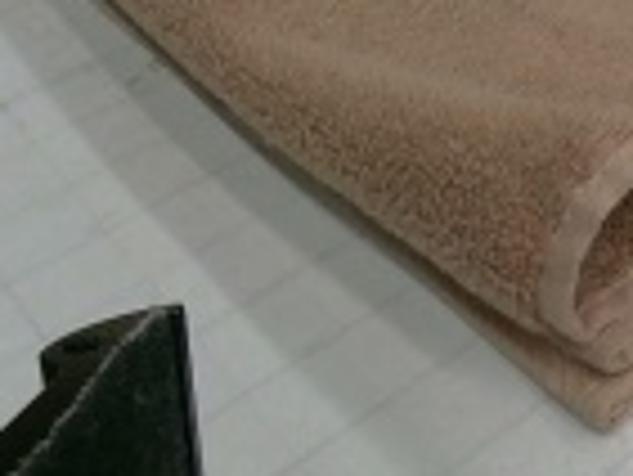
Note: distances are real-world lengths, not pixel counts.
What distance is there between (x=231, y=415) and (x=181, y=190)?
0.065 meters

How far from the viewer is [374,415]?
0.179 m

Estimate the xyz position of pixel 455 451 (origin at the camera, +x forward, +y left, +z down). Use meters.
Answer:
(0.171, -0.025, 0.038)

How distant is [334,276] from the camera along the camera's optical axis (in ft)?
0.673

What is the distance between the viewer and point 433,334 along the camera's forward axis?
0.191 metres

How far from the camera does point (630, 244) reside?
0.574ft

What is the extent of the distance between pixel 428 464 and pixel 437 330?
31 millimetres

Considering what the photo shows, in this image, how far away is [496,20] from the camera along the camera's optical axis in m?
0.215

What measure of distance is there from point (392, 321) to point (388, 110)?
41 mm

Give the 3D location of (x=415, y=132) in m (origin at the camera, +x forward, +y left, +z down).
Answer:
(0.179, -0.019, -0.019)

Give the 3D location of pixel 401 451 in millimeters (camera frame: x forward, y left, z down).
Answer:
(173, -16, 38)

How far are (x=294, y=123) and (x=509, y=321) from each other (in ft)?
0.191

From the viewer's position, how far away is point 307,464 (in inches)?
6.85

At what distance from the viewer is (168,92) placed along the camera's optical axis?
10.12 inches

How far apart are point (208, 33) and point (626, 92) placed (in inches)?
3.56

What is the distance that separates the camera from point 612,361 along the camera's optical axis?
0.171 m

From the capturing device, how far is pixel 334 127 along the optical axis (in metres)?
0.191
